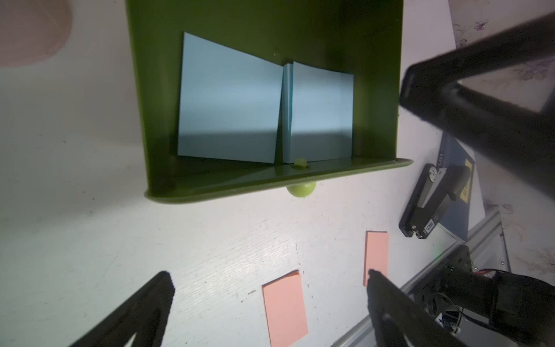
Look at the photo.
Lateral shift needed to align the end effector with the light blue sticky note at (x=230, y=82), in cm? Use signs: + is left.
3.3
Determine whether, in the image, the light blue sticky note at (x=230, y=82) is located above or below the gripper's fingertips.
above
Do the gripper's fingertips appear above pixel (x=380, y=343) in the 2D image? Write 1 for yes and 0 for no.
1
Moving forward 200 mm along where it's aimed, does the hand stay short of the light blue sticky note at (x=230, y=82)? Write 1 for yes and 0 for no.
0
